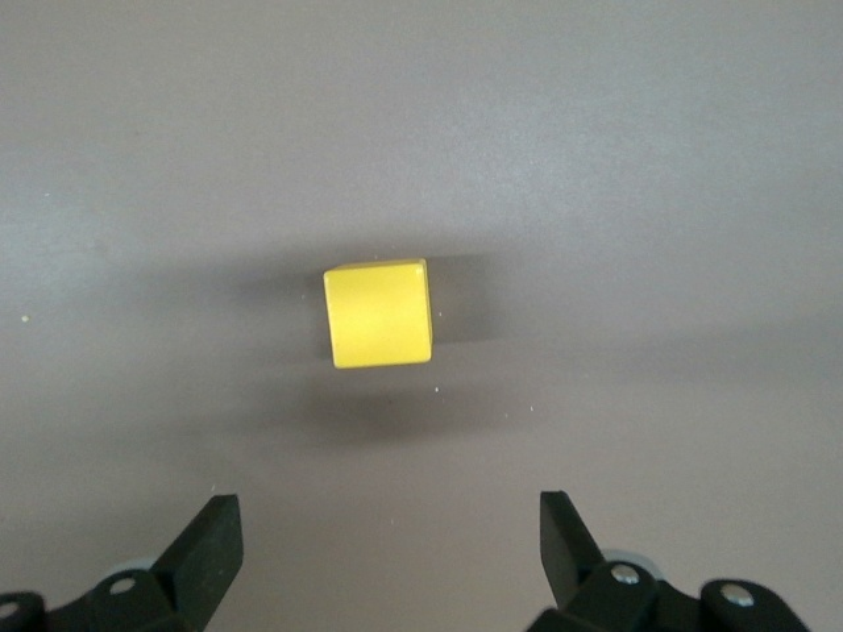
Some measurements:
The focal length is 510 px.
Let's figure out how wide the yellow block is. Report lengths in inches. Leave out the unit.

2.1

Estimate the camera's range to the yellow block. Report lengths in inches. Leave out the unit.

10.5

